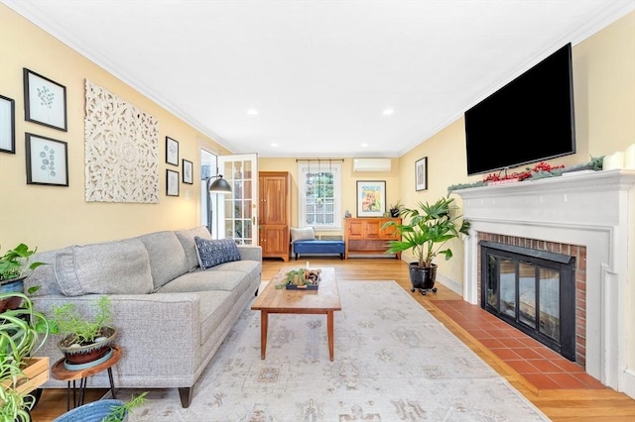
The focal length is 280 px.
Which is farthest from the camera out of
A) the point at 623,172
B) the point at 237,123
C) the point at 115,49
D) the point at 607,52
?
the point at 237,123

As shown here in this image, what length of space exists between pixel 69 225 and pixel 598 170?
141 inches

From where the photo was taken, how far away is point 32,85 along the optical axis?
70.7 inches

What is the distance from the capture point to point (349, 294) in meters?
3.59

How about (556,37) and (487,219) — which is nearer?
(556,37)

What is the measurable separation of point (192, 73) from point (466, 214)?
10.7 feet

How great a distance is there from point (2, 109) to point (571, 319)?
12.9ft

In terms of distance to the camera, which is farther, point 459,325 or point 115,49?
point 459,325

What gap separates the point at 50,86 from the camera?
6.29 feet

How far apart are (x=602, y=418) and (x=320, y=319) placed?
6.53 ft

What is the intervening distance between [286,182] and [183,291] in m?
3.91

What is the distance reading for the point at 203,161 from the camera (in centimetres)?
558

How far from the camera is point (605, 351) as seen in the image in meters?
1.75

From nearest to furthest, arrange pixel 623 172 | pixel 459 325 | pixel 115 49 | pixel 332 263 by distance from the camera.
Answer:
pixel 623 172 → pixel 115 49 → pixel 459 325 → pixel 332 263

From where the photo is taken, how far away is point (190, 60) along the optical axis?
2.34m

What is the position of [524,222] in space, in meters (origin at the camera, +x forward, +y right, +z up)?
(2.43, 1.80, -0.10)

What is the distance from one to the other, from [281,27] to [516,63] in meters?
2.01

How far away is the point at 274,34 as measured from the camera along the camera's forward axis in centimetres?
198

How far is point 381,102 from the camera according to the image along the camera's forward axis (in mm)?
3252

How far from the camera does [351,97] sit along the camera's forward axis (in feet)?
10.2

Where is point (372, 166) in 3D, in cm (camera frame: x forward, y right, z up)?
(626, 123, 99)

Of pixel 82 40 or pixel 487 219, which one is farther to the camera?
pixel 487 219

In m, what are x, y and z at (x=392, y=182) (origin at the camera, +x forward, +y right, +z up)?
(6.48, 1.73, 0.65)
